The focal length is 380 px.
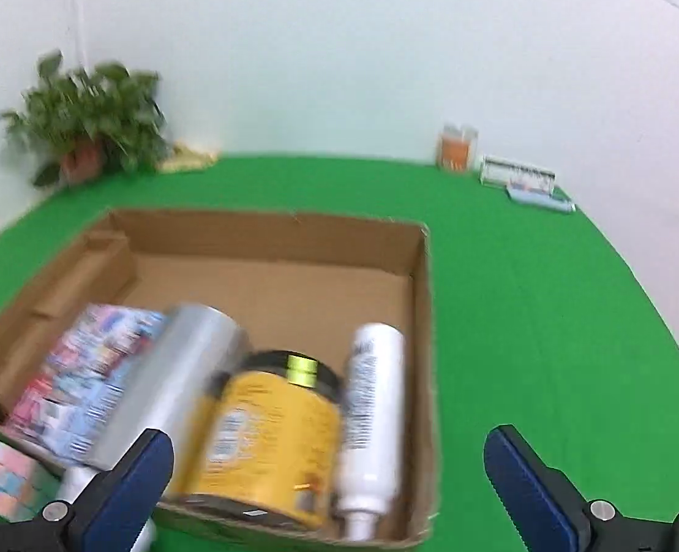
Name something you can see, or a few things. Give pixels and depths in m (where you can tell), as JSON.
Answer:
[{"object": "colourful printed flat carton", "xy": [87, 372], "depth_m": 0.312}, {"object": "white plastic spray bottle", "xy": [372, 415], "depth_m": 0.267}, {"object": "silver metal cylinder", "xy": [170, 384], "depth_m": 0.267}, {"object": "yellow black-lidded jar", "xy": [264, 438], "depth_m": 0.205}, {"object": "pastel block", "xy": [11, 475]}, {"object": "shallow brown cardboard box", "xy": [420, 286]}]

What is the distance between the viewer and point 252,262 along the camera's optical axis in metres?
0.555

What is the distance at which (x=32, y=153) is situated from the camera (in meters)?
0.744

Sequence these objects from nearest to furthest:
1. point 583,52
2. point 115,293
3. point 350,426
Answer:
1. point 350,426
2. point 115,293
3. point 583,52

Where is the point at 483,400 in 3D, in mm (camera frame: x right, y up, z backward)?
(157, -131, -371)

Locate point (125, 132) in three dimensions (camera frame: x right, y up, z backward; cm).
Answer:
(-56.8, 40.1, -85.3)

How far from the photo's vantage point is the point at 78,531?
49 millimetres

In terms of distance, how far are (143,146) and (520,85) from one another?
3.248 ft

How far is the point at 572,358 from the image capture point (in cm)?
41.7

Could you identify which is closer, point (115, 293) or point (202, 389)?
point (202, 389)

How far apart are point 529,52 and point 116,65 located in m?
1.088

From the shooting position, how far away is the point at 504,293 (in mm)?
519

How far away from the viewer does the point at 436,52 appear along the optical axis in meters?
0.767

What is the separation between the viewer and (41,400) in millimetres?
270

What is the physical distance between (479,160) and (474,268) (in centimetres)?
46.5

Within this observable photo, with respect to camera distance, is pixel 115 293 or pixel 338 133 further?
pixel 338 133

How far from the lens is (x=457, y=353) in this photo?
0.426 meters

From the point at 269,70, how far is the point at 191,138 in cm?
30.5
